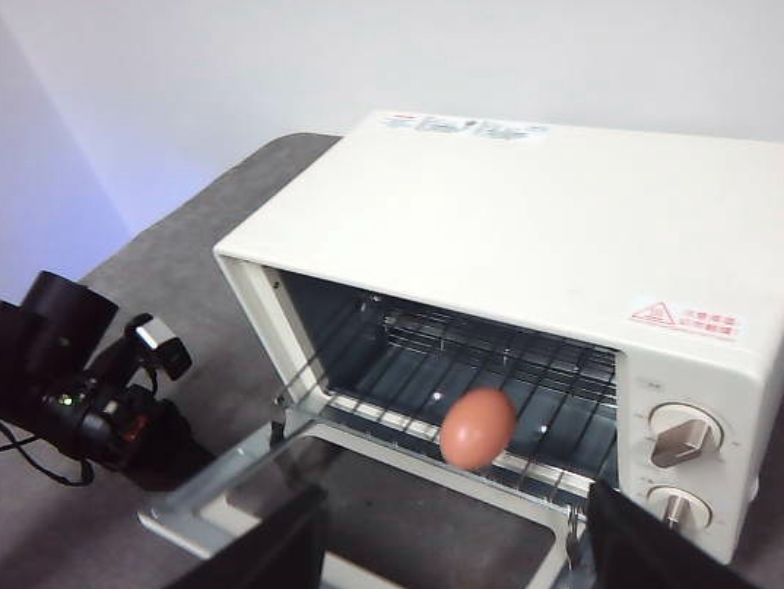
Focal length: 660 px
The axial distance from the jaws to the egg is 0.263 metres.
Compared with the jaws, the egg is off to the right.
